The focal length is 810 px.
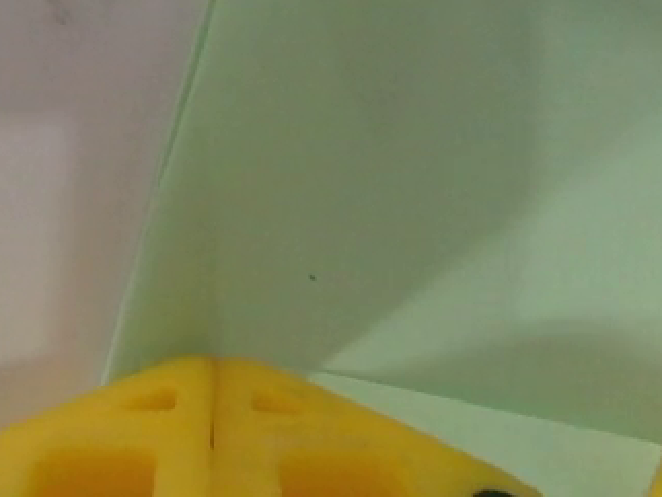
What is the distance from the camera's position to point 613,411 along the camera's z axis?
132mm

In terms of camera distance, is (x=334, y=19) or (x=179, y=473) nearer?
(x=179, y=473)

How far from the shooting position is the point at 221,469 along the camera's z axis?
69 mm

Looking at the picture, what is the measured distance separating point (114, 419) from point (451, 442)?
0.187 feet

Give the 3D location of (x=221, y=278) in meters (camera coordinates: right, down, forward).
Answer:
(-0.013, 0.003, 0.092)

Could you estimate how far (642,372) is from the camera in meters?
0.132

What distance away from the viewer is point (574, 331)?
123mm

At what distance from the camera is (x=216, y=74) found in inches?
3.36

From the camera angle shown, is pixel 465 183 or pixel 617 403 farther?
pixel 617 403

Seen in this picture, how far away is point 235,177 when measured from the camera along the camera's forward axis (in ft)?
0.295

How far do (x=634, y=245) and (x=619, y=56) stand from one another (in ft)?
0.091

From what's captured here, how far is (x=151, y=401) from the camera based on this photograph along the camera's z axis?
0.081 metres

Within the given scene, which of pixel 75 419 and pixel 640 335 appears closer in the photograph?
pixel 75 419

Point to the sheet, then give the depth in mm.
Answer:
(475, 74), 102 mm

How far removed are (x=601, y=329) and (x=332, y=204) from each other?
5.1 cm

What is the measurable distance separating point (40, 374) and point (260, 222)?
0.029m

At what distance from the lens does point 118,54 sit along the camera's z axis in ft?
0.258

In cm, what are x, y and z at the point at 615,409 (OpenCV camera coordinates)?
(4.2, 2.4, 13.2)
